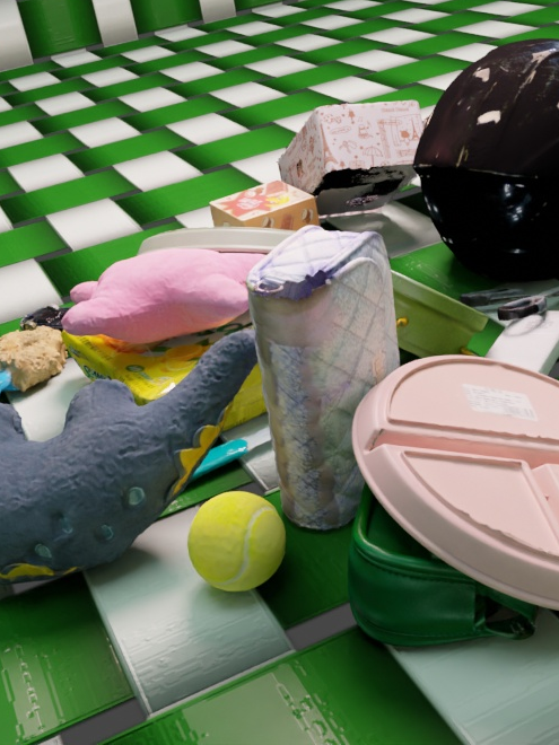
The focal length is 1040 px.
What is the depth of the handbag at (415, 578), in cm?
65.3
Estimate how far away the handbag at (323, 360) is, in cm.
74.0
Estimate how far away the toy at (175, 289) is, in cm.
90.3
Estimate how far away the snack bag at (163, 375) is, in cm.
94.0
